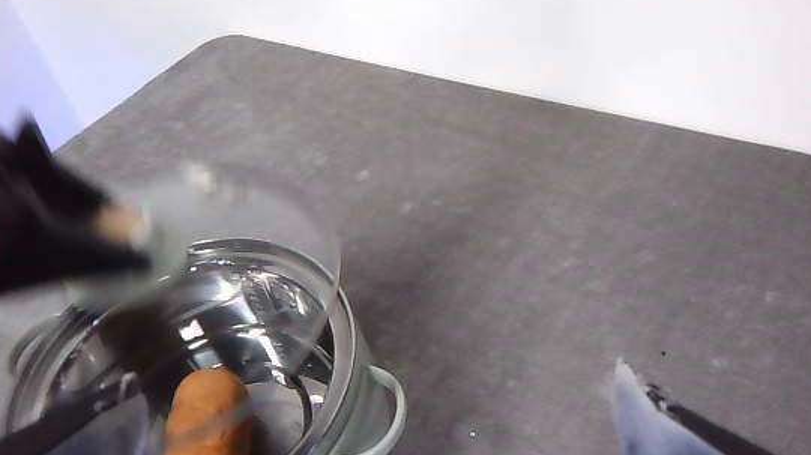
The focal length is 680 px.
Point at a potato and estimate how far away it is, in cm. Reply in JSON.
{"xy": [209, 428], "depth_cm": 44.9}
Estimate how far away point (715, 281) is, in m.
0.58
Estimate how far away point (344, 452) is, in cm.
40.8
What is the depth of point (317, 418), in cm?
40.7
